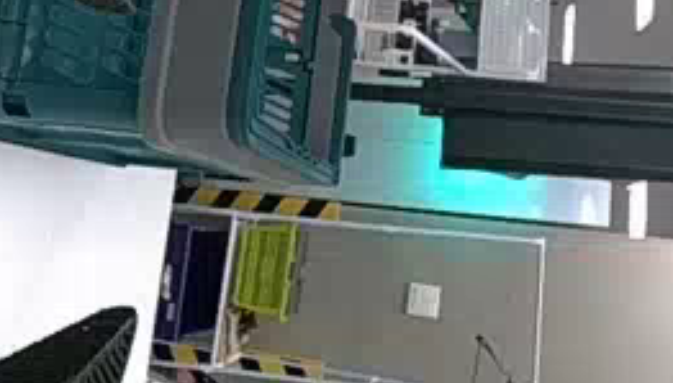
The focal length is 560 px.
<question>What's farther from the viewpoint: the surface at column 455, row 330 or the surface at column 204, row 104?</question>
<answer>surface at column 455, row 330</answer>
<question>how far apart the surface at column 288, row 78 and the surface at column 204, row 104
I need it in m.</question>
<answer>0.31</answer>
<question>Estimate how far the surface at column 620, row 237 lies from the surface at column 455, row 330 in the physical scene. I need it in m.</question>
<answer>0.73</answer>
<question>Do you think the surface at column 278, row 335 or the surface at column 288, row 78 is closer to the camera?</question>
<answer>surface at column 288, row 78</answer>
